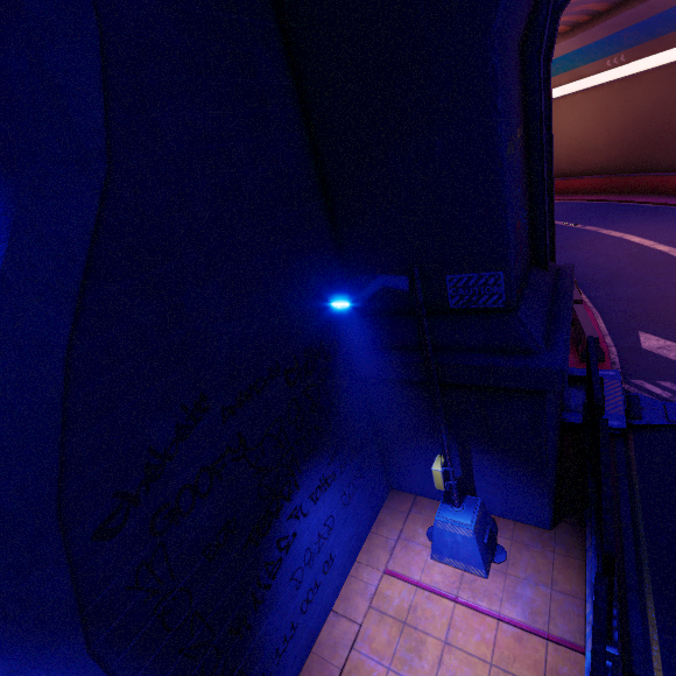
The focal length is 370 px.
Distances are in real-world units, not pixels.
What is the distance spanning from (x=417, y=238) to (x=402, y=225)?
336 millimetres

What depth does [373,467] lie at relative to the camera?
842cm

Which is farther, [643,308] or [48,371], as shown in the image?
[643,308]

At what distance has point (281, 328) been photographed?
228 inches

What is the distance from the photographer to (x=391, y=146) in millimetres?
5752

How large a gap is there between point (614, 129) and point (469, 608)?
34.4 metres

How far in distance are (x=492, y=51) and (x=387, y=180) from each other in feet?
6.76

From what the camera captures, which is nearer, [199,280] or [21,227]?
[21,227]

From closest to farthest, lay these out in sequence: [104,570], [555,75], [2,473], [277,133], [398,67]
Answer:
[2,473] < [104,570] < [398,67] < [277,133] < [555,75]

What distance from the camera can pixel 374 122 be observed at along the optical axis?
5.70 meters

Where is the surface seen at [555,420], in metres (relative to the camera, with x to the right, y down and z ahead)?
(4.46, 1.68, 7.78)

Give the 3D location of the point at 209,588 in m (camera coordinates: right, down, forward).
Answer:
(-1.64, 3.16, 4.74)

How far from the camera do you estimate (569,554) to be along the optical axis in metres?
6.91

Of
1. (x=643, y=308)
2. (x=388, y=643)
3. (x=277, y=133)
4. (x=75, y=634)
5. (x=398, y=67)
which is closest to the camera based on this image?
(x=75, y=634)

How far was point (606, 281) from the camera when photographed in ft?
54.0

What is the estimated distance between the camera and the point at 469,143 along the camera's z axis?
5.23m

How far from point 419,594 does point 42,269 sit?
25.0 feet

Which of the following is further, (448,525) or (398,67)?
(448,525)

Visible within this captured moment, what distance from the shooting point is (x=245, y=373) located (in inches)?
204

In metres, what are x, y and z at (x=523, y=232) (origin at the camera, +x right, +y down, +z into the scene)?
(3.37, -1.92, 6.81)

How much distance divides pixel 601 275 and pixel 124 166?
19467mm

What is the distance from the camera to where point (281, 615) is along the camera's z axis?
19.4ft

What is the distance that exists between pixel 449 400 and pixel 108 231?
19.5 feet
